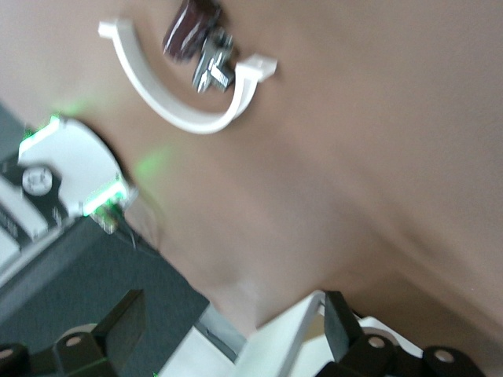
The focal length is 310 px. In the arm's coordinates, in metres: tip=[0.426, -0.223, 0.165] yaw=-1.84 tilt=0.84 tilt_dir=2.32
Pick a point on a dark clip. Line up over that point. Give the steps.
Dark clip: at (193, 28)
Spot straight below the gripper: (338, 142)
Offset right in the image ≈ -0.129 m
Offset up in the image ≈ 0.084 m
Image right, in the arm's axes = (cos(yaw), sin(yaw)) = (cos(-1.84), sin(-1.84)) = (-0.266, -0.964)
Image up, in the arm's axes = (-sin(yaw), cos(yaw)) = (0.964, -0.266)
Move = offset right * image right + offset up * image up = -0.129 * (-0.266, -0.964) + 0.084 * (0.964, -0.266) = (0.115, 0.102) m
Goal = tip + move = (0.426, -0.223) + (0.115, 0.102) = (0.541, -0.121) m
Length of the move = sqrt(0.115^2 + 0.102^2) = 0.154 m
Already lined up (within 0.02 m)? 0.154 >= 0.02, so no
